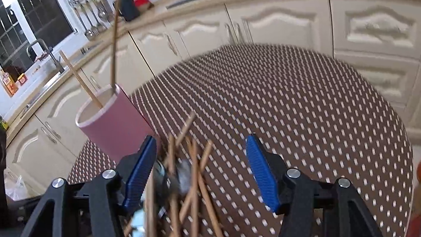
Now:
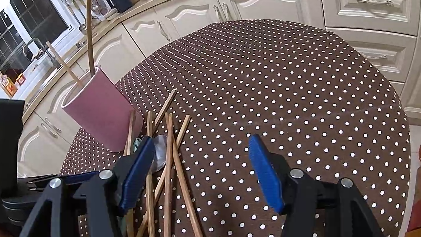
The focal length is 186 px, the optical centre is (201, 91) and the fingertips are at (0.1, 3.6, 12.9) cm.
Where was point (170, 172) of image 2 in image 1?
[195, 197]
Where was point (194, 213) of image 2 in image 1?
out of view
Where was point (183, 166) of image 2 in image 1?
[210, 193]
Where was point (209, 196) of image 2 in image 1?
[237, 223]
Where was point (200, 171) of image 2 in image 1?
[227, 198]
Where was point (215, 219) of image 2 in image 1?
out of view
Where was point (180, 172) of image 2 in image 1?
[207, 199]
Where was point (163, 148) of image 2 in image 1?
[187, 174]
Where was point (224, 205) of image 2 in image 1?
[250, 228]
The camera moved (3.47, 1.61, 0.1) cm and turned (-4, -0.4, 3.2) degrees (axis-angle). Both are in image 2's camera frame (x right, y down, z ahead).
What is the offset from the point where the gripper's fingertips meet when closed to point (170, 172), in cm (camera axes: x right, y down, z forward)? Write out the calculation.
Same point in image 1: (195, 197)
Lens distortion: too large to triangulate
Depth ≈ 18.1 cm
Right of the camera ≈ -3.3 cm
Down from the camera ≈ 8.6 cm
From the fingertips = (right, down, depth) − fingertips = (-3.3, 8.6, 18.1) − (0.1, 3.6, 12.9) = (-3.4, 5.0, 5.2) cm
Is that point where the fingertips would close? no
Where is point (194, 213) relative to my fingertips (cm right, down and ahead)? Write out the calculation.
Same point in image 1: out of view, so can't triangulate
Depth ≈ 14.1 cm
Right of the camera ≈ -0.7 cm
Down from the camera ≈ 11.0 cm
From the fingertips = (right, down, depth) − fingertips = (-0.7, 11.0, 14.1) − (0.1, 3.6, 12.9) = (-0.8, 7.4, 1.2) cm
Is that point where the fingertips would close? no
